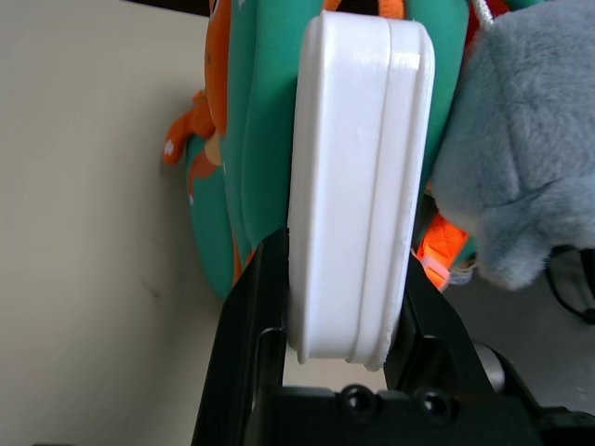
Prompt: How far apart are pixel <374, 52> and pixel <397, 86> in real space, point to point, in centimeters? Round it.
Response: Roughly 1 centimeter in a straight line.

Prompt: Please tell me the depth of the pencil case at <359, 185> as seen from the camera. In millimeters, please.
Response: The camera is 83 millimeters from the pencil case at <359, 185>.

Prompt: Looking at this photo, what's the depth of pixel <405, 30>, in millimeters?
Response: Pixel <405, 30> sits about 78 millimeters away.

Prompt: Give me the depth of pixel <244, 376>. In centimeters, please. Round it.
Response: Approximately 7 centimeters.

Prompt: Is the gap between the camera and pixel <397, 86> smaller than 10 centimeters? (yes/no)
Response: yes

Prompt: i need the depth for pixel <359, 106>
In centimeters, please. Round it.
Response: Pixel <359, 106> sits about 8 centimeters away.

